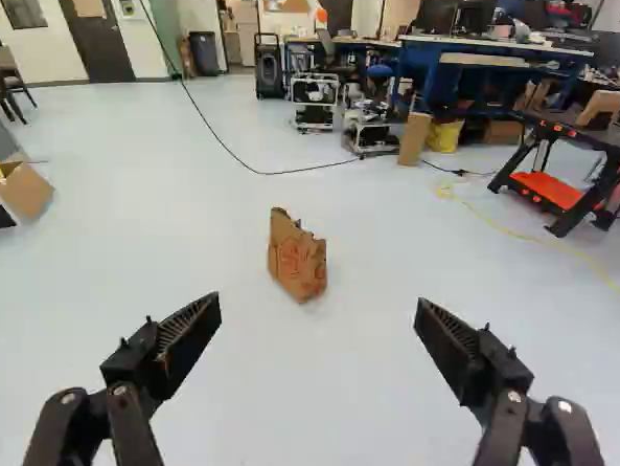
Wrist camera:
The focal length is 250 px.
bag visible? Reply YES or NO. YES
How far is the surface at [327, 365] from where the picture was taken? 94 cm
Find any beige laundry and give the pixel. beige laundry not visible
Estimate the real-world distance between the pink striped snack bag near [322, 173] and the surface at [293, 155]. pink striped snack bag not visible
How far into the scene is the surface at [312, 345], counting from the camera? 101 cm
